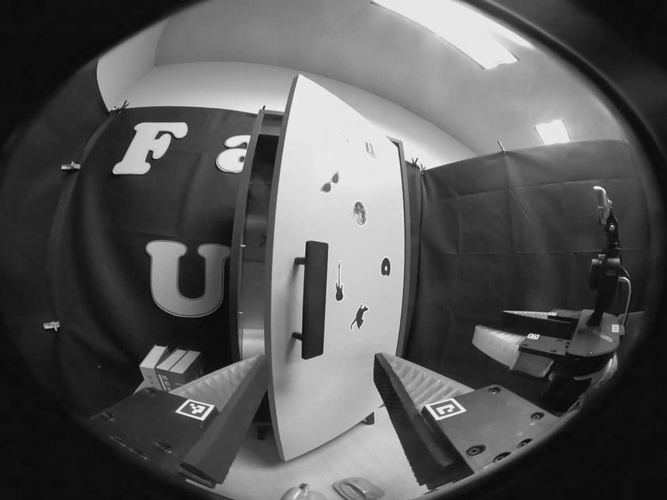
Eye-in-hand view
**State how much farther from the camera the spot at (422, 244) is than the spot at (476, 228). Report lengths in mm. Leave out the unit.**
244

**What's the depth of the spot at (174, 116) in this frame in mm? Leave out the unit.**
662

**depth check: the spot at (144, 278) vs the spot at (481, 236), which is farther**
spot at (481, 236)

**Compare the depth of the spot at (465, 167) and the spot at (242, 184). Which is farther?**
spot at (465, 167)

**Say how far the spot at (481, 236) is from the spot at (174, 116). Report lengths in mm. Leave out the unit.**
1760

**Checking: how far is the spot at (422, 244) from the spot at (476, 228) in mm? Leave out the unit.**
374

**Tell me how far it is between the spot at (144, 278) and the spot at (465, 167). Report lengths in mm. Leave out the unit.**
1850

